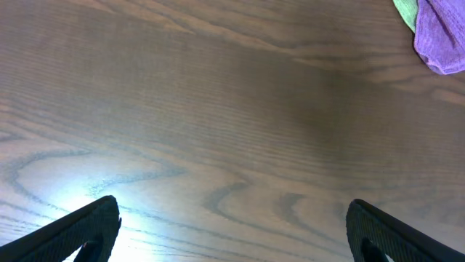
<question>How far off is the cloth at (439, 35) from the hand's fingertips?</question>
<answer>approximately 44.1 cm</answer>
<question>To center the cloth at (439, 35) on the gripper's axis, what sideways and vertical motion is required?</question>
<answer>31.1 cm to the right, 5.5 cm up</answer>
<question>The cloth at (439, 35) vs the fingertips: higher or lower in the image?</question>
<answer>higher</answer>
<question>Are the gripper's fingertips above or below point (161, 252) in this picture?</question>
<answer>above</answer>
